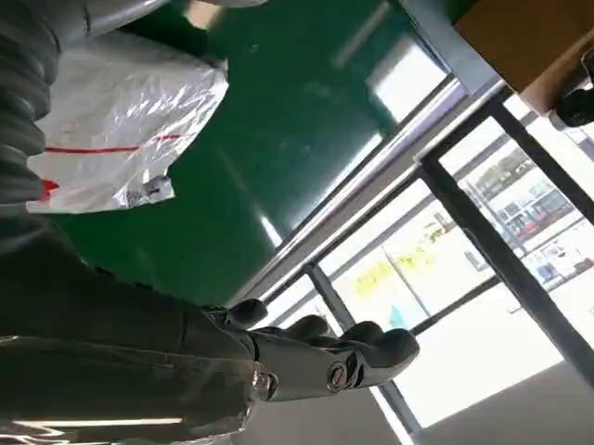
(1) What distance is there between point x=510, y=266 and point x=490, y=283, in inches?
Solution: Looks like 7.0 inches.
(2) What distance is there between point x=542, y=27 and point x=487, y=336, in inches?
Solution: Looks like 103.6 inches.
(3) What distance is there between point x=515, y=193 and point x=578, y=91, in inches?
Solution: Looks like 95.7 inches.
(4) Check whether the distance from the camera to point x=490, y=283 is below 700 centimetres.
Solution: Yes
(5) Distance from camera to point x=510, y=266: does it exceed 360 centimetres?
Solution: No
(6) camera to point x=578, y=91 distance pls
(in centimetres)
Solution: 45.8 centimetres from the camera.
